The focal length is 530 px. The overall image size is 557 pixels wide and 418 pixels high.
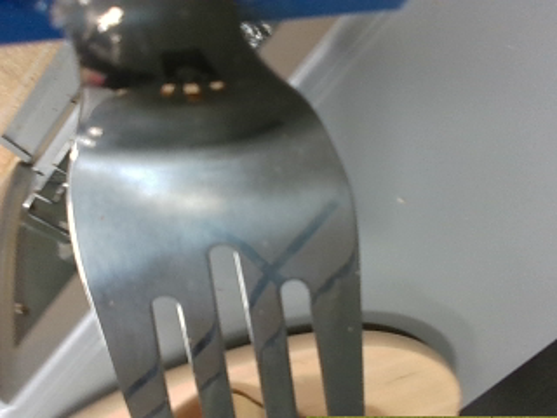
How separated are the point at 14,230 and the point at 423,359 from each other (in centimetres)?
22.2

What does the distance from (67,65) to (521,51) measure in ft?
0.866

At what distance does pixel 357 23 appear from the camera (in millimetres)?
156

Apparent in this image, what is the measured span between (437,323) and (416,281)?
0.029m

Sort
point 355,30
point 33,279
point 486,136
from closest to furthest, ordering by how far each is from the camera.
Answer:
point 355,30 < point 486,136 < point 33,279

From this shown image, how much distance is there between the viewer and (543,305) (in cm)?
23.9

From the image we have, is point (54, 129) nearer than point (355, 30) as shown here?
No

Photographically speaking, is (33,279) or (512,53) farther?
(33,279)

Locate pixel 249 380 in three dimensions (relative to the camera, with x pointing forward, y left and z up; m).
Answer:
(0.206, 0.014, -0.067)

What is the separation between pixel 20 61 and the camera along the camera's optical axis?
38.2 centimetres

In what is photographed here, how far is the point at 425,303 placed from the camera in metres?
0.225

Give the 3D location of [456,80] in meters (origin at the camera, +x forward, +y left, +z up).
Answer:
(0.170, -0.054, 0.040)

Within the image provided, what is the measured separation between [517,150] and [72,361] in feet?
0.612

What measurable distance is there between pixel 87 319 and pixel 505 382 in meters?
0.347

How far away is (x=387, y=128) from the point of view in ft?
0.576

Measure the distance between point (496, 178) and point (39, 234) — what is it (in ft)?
0.791

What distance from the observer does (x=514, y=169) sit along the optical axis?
0.194 metres

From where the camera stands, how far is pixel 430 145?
0.182m

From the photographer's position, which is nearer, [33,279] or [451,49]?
[451,49]

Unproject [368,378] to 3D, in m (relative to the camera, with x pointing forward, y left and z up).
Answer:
(0.218, -0.033, -0.070)

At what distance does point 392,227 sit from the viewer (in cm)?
19.9

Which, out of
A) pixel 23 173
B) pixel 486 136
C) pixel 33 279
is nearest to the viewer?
pixel 486 136

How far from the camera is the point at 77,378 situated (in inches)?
8.51
